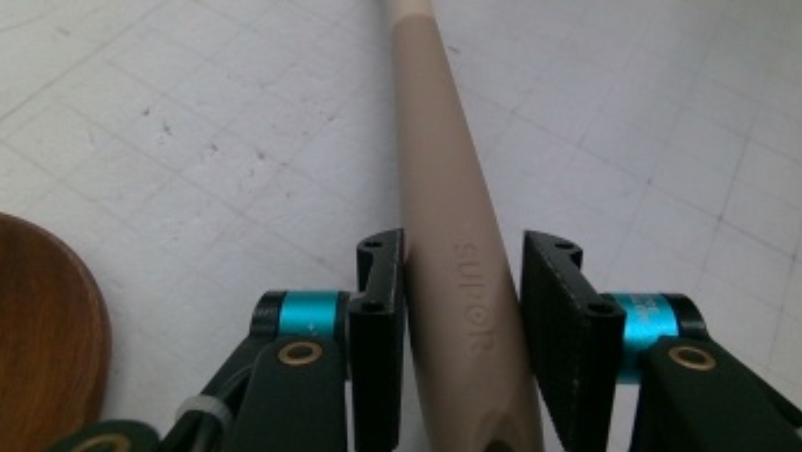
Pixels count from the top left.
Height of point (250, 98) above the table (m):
0.000
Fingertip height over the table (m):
0.022
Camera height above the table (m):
0.125
